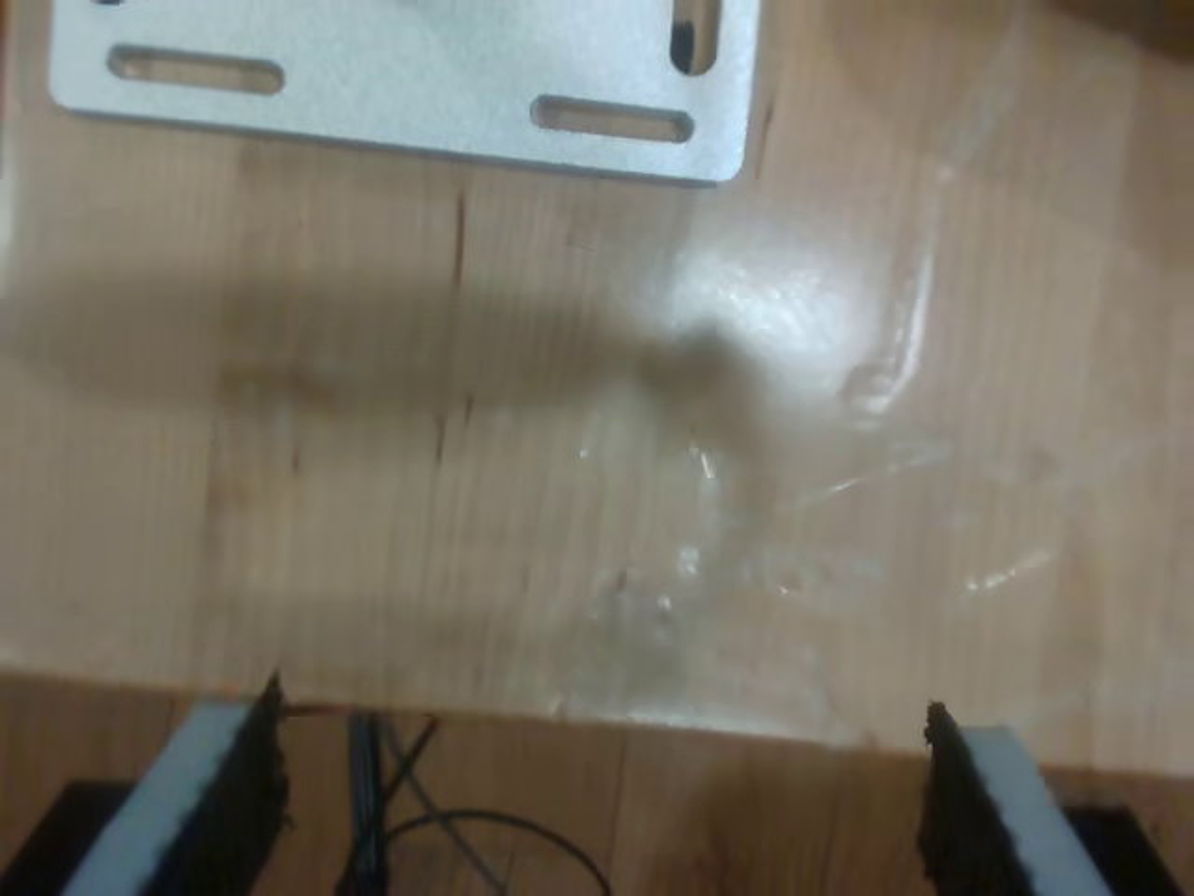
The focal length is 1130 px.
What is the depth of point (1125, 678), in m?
0.250
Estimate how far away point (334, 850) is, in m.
0.238
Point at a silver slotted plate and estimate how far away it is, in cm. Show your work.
Pixel: (433, 75)
Endpoints: (53, 90), (749, 90)
Size in pixels = 749 - 53 = 696 px
True size ≈ 13.1 cm
Depth = focal length × true size / size in pixels = 1130 × 13.1 / 696 = 21.3 cm
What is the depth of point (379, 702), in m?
0.232
